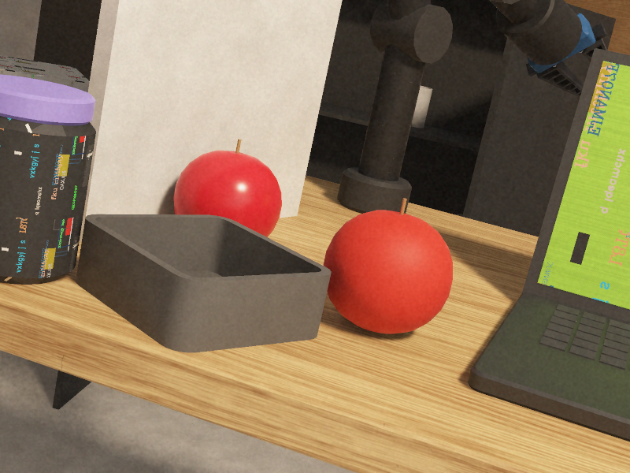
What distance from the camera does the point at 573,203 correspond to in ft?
2.419

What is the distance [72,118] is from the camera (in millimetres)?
546

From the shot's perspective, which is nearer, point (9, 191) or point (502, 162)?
point (9, 191)

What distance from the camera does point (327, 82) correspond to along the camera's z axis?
2311 millimetres

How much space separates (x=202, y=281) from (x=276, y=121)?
32.9 cm

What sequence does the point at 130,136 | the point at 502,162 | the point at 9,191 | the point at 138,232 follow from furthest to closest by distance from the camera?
the point at 502,162 → the point at 130,136 → the point at 138,232 → the point at 9,191

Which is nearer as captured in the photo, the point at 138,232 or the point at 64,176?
the point at 64,176

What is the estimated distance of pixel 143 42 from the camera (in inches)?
25.82

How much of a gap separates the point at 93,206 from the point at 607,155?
0.382 meters

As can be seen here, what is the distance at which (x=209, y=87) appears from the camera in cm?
72.6

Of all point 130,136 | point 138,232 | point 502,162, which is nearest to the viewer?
point 138,232

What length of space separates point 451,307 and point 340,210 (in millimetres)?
269

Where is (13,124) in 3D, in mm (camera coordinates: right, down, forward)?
(-165, -61, 531)

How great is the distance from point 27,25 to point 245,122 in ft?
1.264

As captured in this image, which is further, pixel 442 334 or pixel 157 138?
pixel 157 138

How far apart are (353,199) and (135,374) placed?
469 mm

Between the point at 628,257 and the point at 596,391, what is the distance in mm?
198

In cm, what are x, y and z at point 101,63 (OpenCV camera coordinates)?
(-14.1, -11.4, 63.9)

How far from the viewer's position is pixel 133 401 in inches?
79.61

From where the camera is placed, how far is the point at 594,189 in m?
0.734

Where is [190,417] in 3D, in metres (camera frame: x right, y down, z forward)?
(-0.258, 0.374, 2.006)

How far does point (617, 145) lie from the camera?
0.734 metres

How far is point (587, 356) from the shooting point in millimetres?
609
